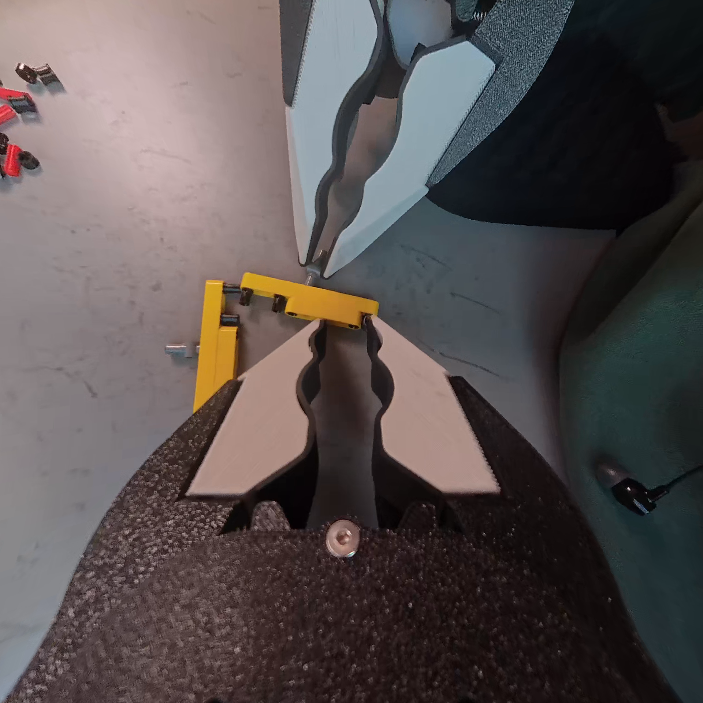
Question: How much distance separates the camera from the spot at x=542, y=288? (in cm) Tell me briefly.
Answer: The camera sees the spot at x=542, y=288 at a depth of 18.3cm.

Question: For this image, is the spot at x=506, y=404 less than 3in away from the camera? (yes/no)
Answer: No.

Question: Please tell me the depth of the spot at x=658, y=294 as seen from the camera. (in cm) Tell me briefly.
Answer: The z-distance from the camera to the spot at x=658, y=294 is 13.0cm.

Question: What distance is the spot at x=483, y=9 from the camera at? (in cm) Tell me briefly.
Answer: From where the picture was taken, the spot at x=483, y=9 is about 9.8cm away.

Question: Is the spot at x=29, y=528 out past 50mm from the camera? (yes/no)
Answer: Yes.

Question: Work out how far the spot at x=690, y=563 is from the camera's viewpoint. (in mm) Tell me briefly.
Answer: In this image, the depth of the spot at x=690, y=563 is roughly 117mm.

